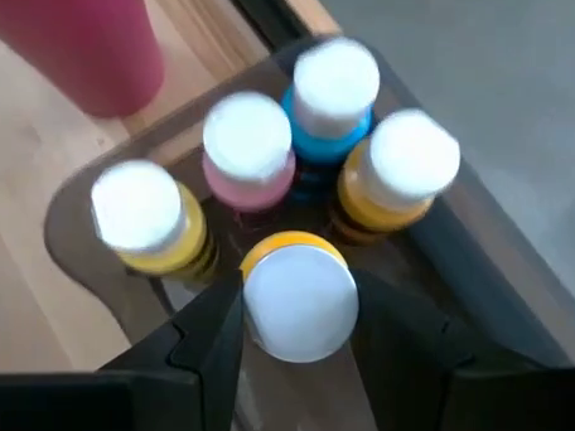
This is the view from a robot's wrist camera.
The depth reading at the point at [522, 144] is 119 centimetres.
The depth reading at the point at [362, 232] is 17 centimetres.
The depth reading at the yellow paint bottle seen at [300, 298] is 9 centimetres.
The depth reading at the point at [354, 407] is 21 centimetres.
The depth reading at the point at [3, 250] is 21 centimetres.
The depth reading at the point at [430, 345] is 7 centimetres.
